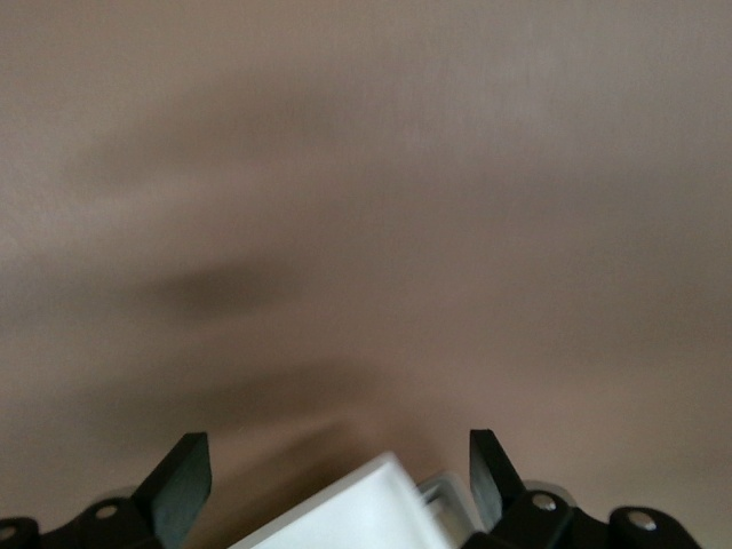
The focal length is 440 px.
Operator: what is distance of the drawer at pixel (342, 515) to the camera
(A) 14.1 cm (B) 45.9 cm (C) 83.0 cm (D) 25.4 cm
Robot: D
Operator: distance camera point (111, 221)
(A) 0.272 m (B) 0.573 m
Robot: A
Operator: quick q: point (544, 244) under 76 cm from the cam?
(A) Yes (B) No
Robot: A
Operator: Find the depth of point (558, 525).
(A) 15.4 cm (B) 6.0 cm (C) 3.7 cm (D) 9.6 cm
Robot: D
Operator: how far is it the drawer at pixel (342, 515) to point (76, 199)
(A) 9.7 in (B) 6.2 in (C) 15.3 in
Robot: A
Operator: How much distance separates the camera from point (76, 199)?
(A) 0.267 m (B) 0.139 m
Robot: A
